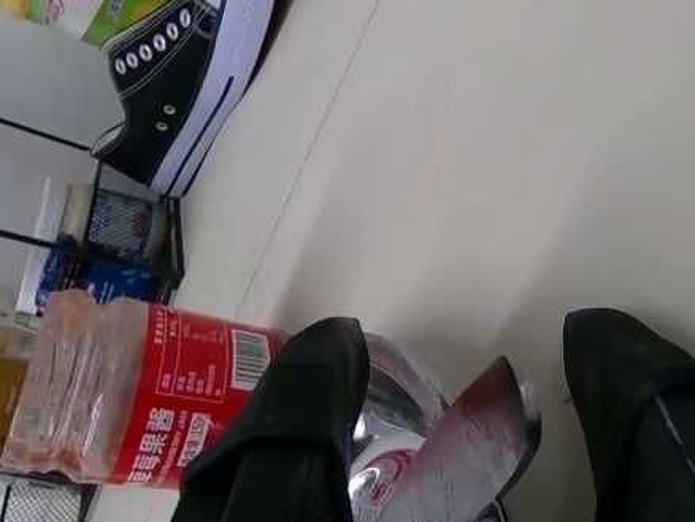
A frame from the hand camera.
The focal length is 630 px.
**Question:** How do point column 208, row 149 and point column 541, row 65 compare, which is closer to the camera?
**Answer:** point column 541, row 65

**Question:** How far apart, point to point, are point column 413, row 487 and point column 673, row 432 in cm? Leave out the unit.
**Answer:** 4.6

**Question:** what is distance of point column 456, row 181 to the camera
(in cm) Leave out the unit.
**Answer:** 15.8

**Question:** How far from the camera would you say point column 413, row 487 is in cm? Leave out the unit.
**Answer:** 9.6

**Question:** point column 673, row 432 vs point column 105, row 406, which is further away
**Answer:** point column 105, row 406

